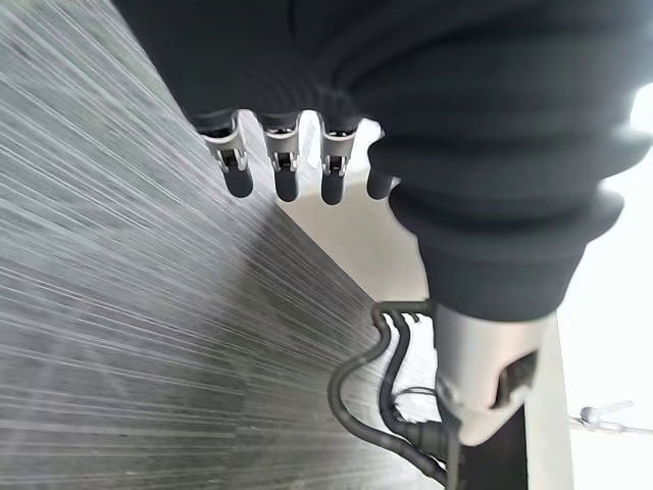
1. Which is nearest the camera out of pixel column 452, row 421 and pixel column 541, row 389?
pixel column 452, row 421
2. how far away is pixel column 215, row 116 from the camera in this shot
about 7.2 centimetres
3. If I'm looking through this camera, how far away is pixel column 419, row 425?
about 78.7 centimetres
4. Which is farther away in this picture, pixel column 489, row 348 or pixel column 535, row 389?
pixel column 535, row 389
5. For this image, determine the depth of pixel column 397, row 190.
about 6.5 centimetres
6. Determine the distance from pixel column 535, row 389 to pixel column 489, row 348.
about 58.5 centimetres
